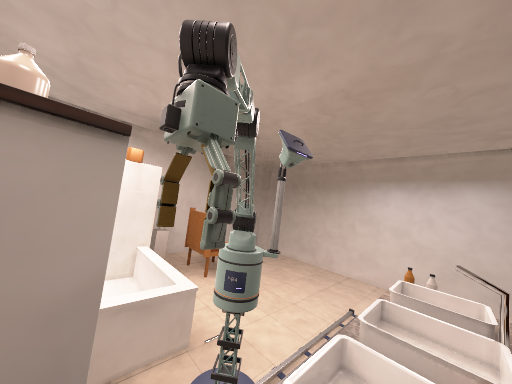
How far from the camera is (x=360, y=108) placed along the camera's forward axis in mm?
2694

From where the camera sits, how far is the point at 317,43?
5.741 ft

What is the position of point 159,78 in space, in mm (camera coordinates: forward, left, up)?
(2567, 1277, 1502)

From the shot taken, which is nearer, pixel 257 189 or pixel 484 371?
pixel 484 371

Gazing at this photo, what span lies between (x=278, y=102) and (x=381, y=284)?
177.34 inches

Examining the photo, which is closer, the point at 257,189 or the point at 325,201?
the point at 325,201

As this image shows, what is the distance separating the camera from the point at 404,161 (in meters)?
4.40

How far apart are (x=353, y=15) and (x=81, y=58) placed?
118.27 inches

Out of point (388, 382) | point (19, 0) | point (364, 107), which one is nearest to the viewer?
point (388, 382)

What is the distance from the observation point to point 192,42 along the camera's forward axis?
0.32m

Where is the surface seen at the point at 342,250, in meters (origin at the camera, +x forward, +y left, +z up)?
(5.086, -2.268, -1.534)

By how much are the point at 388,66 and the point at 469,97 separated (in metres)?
1.18

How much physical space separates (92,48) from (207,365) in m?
3.48

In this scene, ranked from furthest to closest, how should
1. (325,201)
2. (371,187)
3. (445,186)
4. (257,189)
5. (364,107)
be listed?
(257,189) > (325,201) > (371,187) > (445,186) > (364,107)

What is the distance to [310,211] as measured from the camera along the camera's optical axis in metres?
5.90

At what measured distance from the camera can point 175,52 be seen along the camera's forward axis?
206.9 cm

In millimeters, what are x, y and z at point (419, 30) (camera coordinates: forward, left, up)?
(1522, -1283, 1267)

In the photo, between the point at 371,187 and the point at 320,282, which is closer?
the point at 320,282

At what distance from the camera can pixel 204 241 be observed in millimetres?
250

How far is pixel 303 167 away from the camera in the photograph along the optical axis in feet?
20.66

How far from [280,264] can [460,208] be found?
3.94 m

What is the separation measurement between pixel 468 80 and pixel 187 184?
17.577 feet

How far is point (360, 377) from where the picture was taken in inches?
28.50
